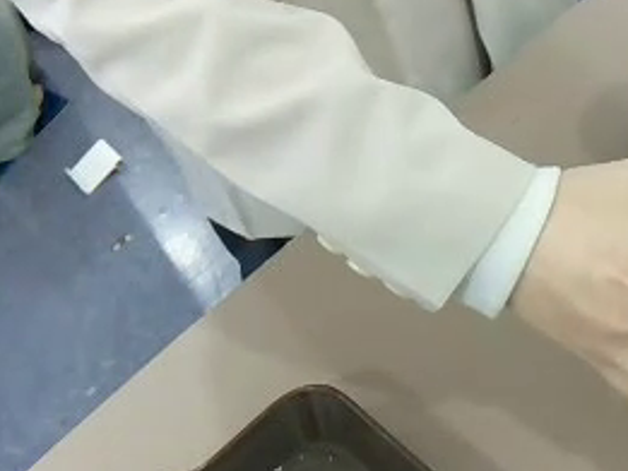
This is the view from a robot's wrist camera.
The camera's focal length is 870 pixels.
> Range to the point at column 443, row 328 in centimeters? Round it.
50 cm
> The point at column 49, row 116: more than 420 cm from the lens or not?
no
> How far away from the viewer does the point at column 621, row 354 sit in centimeters? Round it.
35 cm
